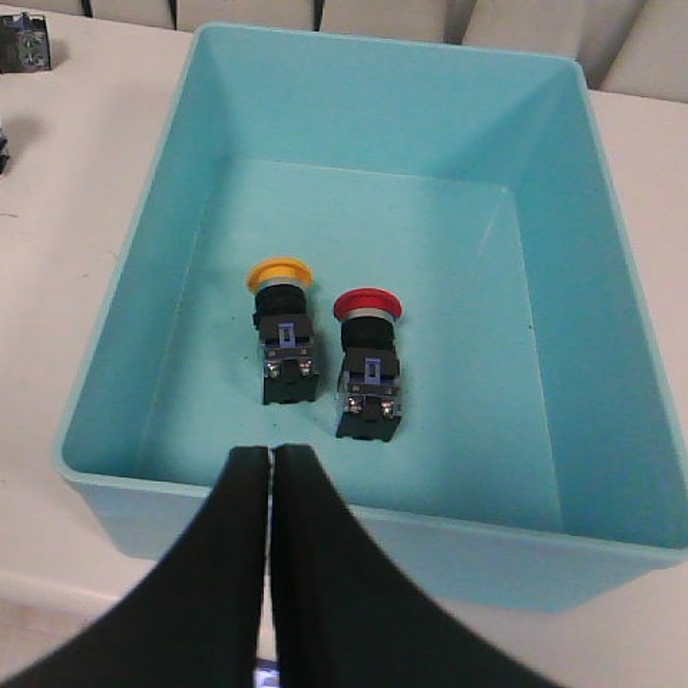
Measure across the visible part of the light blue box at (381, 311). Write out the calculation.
Real span ≈ 23.3 cm
Opposite edges: (116, 275), (656, 349)
Span in the image = √((656 - 116)² + (349 - 275)²) = 545 px
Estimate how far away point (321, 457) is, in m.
0.370
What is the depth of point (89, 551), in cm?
34.4
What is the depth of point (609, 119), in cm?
56.5
